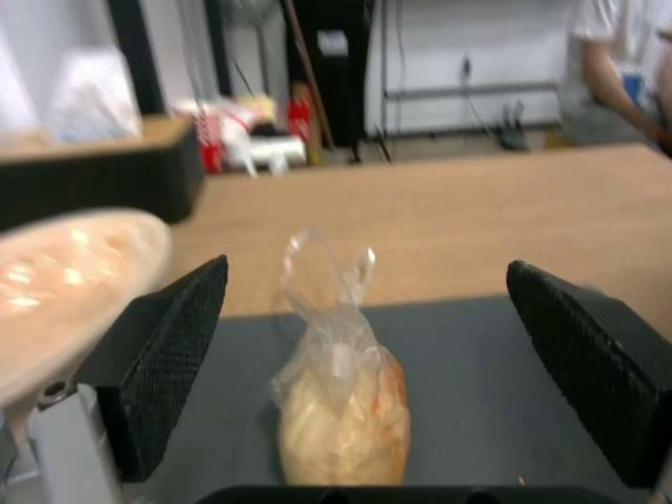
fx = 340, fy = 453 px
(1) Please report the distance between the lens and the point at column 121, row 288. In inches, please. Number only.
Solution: 9.8
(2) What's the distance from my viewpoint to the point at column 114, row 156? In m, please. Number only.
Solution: 0.368
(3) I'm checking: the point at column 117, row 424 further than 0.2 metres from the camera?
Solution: No
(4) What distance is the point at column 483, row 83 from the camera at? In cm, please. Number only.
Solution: 237.2
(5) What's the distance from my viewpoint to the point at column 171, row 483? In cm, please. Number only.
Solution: 20.6
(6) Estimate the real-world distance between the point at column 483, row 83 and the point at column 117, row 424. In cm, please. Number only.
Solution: 269.8
